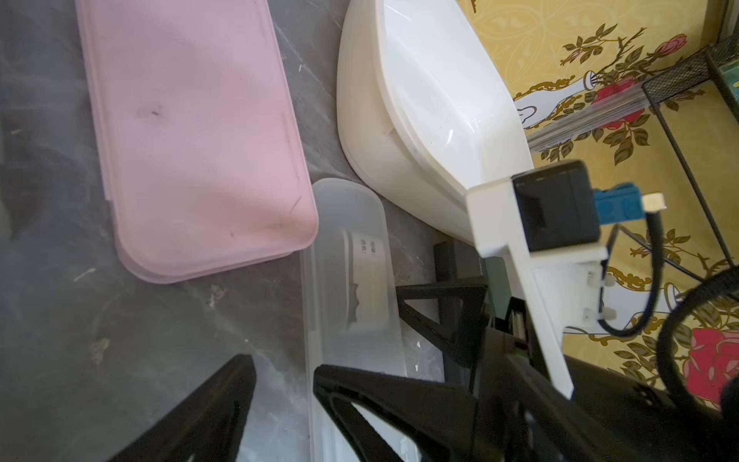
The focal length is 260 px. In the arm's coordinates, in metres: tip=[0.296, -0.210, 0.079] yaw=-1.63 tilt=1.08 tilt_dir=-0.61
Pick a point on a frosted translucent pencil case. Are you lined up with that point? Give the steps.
Frosted translucent pencil case: at (351, 248)
Where the gripper would land if lowered straight down: (274, 357)
Error right in the image ≈ 0.055 m
Error up in the image ≈ 0.072 m
Image right, in the arm's axes = (cos(yaw), sin(yaw)) = (cos(-1.63), sin(-1.63)) = (-0.059, -0.998)
Image up, in the arm's axes = (-sin(yaw), cos(yaw)) = (0.998, -0.059)
Move = error right * image right + error up * image up = 0.055 * (-0.059, -0.998) + 0.072 * (0.998, -0.059) = (0.069, -0.059) m
New position = tip + move = (0.296, -0.210) + (0.069, -0.059) = (0.365, -0.269) m
Distance to move = sqrt(0.069^2 + (-0.059)^2) = 0.091 m
Lined up (within 0.02 m)? 0.091 >= 0.02, so no
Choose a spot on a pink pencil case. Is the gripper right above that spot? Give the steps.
Pink pencil case: at (192, 132)
Where the gripper would land if lowered straight down: (274, 357)
Error right in the image ≈ -0.067 m
Error up in the image ≈ 0.098 m
Image right, in the arm's axes = (cos(yaw), sin(yaw)) = (cos(-1.63), sin(-1.63)) = (-0.059, -0.998)
Image up, in the arm's axes = (-sin(yaw), cos(yaw)) = (0.998, -0.059)
Move = error right * image right + error up * image up = -0.067 * (-0.059, -0.998) + 0.098 * (0.998, -0.059) = (0.102, 0.061) m
New position = tip + move = (0.296, -0.210) + (0.102, 0.061) = (0.398, -0.149) m
Distance to move = sqrt(0.102^2 + 0.061^2) = 0.119 m
Lined up (within 0.02 m)? 0.119 >= 0.02, so no
